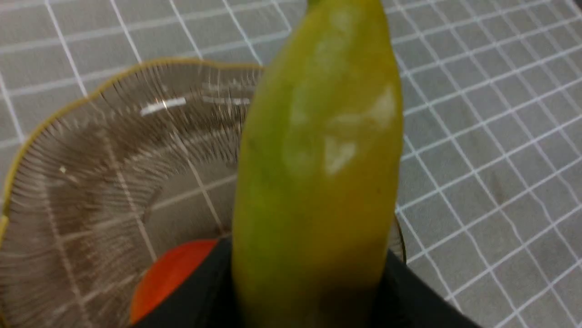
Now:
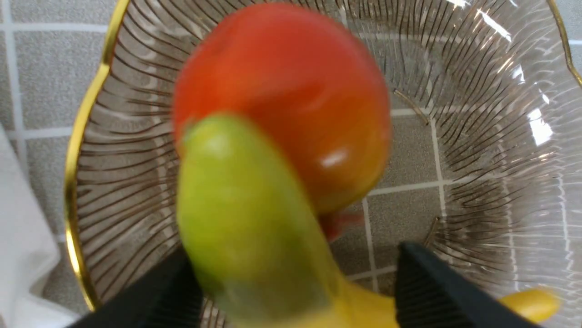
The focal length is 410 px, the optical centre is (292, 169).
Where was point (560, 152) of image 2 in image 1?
hidden
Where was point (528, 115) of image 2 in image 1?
hidden
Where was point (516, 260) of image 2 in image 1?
hidden
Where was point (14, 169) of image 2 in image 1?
out of view
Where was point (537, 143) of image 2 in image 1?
hidden
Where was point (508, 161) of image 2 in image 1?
hidden
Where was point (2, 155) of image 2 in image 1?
out of view
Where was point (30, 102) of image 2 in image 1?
out of view
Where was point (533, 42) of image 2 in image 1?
hidden
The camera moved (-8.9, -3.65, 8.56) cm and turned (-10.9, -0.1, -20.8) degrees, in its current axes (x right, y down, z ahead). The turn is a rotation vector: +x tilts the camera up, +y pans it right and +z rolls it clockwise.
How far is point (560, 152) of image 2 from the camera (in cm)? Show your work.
Same point in image 1: hidden, so can't triangulate
Depth by eye ≈ 27.6 cm
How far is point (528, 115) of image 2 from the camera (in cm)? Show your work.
Same point in image 1: hidden, so can't triangulate
Depth by eye ≈ 26.4 cm
